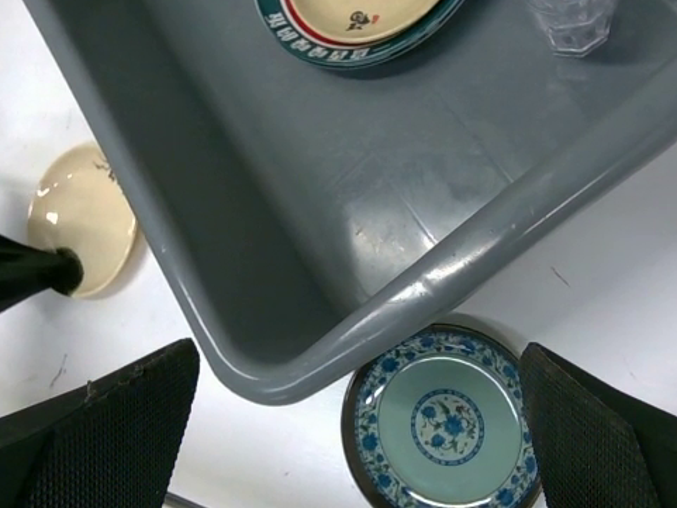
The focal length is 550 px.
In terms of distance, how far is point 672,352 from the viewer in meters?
0.326

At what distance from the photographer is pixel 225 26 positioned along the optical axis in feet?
1.693

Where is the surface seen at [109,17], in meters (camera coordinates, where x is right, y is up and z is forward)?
(-0.187, 0.193, 0.473)

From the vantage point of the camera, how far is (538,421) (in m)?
0.126

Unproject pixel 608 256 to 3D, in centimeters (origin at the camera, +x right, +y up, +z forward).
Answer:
(17.7, -0.2, 35.0)

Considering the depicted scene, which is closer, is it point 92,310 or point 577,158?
point 577,158

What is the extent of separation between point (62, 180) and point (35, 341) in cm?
17.0

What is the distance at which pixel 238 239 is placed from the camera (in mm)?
388

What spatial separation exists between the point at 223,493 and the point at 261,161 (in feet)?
0.932

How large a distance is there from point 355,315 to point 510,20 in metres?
0.262

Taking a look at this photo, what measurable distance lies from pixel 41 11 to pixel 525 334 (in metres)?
0.409

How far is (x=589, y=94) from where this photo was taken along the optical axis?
36.2cm

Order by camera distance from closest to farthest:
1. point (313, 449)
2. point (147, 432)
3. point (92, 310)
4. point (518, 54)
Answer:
point (147, 432), point (518, 54), point (313, 449), point (92, 310)

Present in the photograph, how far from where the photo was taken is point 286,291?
0.388m

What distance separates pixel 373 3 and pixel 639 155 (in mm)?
282

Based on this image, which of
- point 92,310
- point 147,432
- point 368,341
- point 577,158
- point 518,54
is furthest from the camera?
point 92,310

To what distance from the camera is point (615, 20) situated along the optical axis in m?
0.360

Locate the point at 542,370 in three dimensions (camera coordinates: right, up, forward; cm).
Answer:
(4.7, -2.7, 12.3)

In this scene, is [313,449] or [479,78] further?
[313,449]

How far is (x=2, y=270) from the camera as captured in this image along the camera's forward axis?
0.510m

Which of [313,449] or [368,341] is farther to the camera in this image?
[313,449]

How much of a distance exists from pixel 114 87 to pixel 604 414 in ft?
1.301

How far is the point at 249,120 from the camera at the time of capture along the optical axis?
0.490 meters
